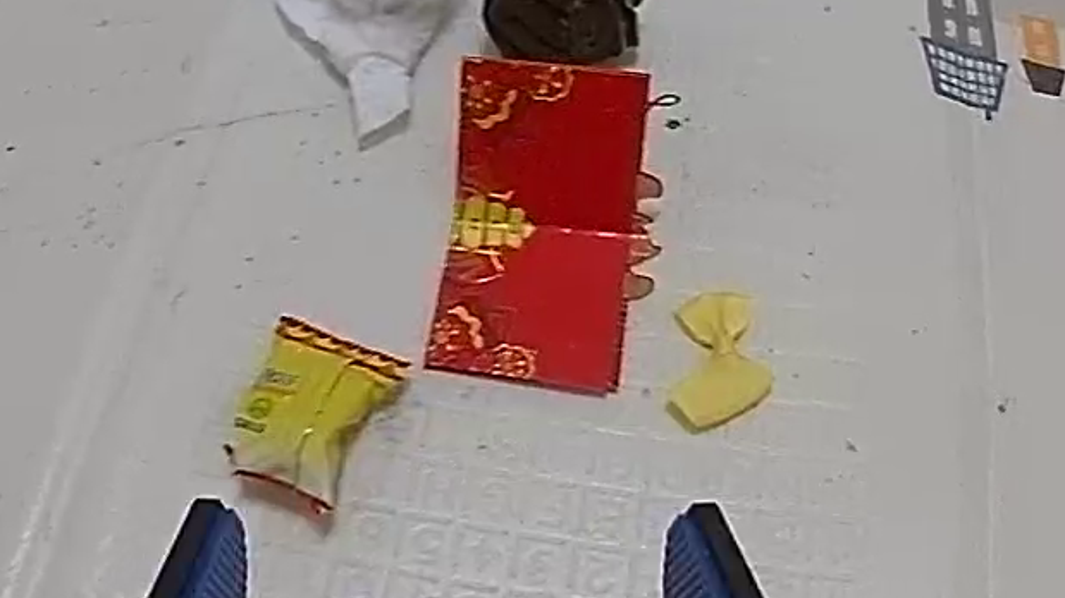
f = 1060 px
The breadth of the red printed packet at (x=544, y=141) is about 8.9 cm.
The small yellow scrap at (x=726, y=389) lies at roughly 45.5 cm from the camera.
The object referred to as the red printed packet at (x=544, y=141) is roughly 14.3 cm long.
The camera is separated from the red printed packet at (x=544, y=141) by 49.0 cm.
